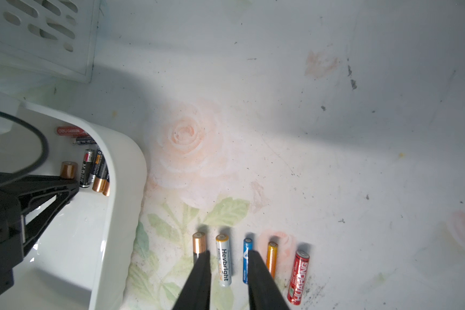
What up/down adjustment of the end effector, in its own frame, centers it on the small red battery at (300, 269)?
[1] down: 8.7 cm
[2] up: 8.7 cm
[1]

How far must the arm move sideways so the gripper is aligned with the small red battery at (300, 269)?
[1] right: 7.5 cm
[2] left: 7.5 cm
[1]

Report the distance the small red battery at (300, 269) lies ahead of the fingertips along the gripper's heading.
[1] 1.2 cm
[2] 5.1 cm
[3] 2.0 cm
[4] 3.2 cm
[2]

